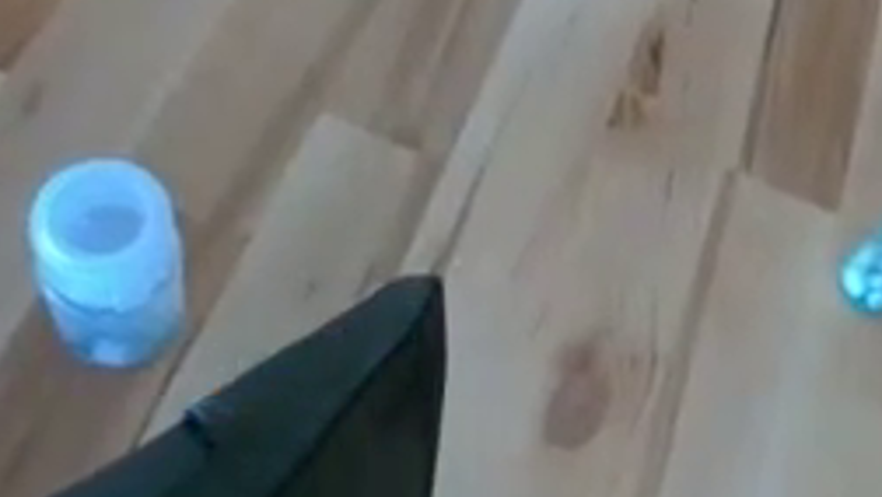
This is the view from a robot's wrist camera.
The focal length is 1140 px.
What's the small white bottle located at (x=103, y=229)'s width? Reply in plain English. In reality, the small white bottle located at (x=103, y=229) is 3.3 centimeters wide.
What is the distance between the camera and the small white bottle located at (x=103, y=229)? Reply in plain English. The camera sees the small white bottle located at (x=103, y=229) at a depth of 26.5 centimeters.
